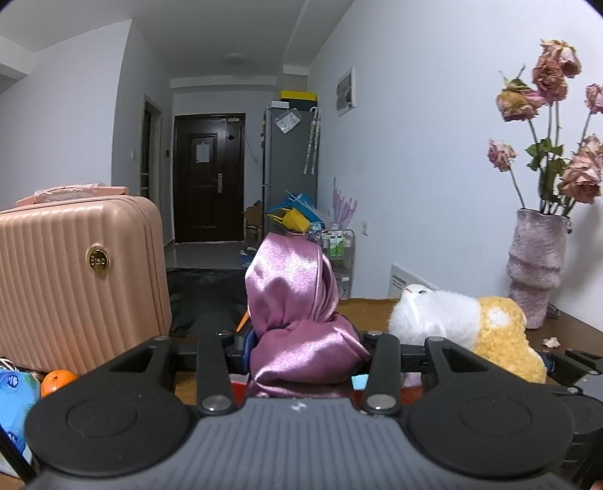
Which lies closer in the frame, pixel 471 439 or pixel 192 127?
pixel 471 439

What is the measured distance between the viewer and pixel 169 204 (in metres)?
4.096

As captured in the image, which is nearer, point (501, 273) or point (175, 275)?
point (501, 273)

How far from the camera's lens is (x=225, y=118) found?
413.1 cm

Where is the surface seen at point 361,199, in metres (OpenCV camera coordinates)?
(0.414, -0.357, 1.868)

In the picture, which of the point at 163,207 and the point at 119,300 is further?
the point at 163,207

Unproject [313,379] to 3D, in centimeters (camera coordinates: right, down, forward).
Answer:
(0.5, 4.4, 9.1)

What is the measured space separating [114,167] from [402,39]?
8.122 ft

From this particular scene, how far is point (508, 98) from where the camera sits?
0.755ft

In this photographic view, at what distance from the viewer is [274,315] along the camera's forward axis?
0.119 m

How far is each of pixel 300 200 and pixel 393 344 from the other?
2.461 metres

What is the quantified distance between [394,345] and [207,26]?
3.337 metres

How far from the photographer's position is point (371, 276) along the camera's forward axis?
174.8 centimetres

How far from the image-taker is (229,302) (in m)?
1.089

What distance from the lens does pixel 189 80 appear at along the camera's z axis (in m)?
3.588

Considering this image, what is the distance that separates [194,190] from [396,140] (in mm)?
3715

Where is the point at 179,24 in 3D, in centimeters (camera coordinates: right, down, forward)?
(-124.5, -235.3, 200.1)

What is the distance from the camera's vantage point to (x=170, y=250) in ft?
13.274

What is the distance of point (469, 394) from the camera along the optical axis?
2.16 inches

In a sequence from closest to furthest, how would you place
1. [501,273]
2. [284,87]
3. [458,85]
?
[501,273], [458,85], [284,87]

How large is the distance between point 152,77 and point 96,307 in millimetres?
3691

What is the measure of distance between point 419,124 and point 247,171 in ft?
12.018

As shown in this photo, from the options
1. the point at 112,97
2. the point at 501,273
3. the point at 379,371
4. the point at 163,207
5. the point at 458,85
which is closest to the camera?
the point at 379,371
